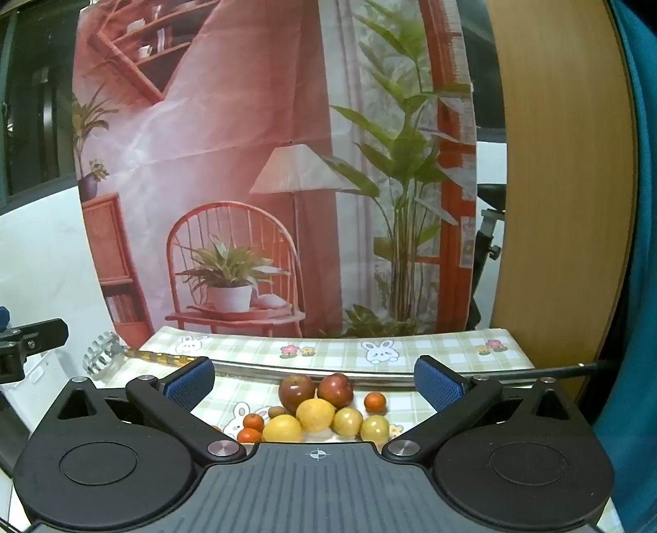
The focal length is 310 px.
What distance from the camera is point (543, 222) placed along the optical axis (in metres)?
0.50

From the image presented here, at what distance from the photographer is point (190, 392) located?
4.06 inches

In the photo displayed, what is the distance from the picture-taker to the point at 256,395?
0.55 m

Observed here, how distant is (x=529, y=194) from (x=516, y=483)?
664mm

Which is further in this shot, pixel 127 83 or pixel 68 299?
pixel 68 299

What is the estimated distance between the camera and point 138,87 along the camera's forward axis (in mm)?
646

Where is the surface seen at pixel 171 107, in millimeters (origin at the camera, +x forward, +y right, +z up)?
(676, -400, 498)

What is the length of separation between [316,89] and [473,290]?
0.91 meters

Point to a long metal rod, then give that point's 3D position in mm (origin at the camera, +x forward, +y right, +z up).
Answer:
[263,368], at (582, -104, -158)

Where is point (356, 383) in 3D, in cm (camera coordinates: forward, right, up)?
(53.8, 7.2, -17.4)

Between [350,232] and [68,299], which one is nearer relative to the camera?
[350,232]

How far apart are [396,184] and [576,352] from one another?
1.951 ft

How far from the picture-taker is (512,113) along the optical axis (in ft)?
1.57

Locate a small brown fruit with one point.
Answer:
(277, 411)

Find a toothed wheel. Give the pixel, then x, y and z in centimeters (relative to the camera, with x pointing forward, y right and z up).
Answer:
[103,358], at (66.6, -57.2, -18.9)

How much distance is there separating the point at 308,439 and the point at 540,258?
1.897 ft

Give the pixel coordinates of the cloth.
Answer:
(431, 349)

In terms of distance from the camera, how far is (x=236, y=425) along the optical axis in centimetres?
47.6

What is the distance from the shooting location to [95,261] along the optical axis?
0.87m

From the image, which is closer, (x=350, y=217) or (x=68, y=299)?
(x=350, y=217)

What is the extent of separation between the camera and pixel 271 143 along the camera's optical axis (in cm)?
71.3
